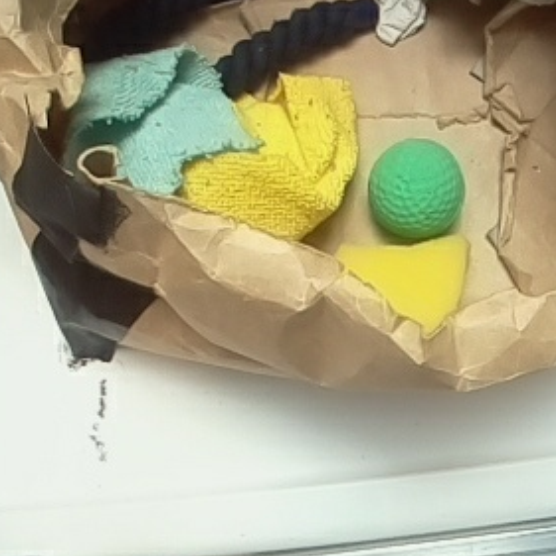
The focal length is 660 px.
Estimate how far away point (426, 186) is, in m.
0.260
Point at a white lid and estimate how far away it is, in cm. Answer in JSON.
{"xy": [374, 460], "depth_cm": 27.8}
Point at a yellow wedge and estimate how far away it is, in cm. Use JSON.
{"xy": [410, 279], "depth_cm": 26.0}
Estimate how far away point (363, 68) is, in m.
0.298
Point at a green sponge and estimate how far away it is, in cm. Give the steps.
Position in the image: (418, 190)
Edges: (416, 139), (416, 240)
Size in pixels = 240 − 139 = 101 px
True size ≈ 4.1 cm
Distance = focal length × true size / size in pixels = 660 × 4.1 / 101 = 26.8 cm
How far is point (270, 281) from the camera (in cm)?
17.5
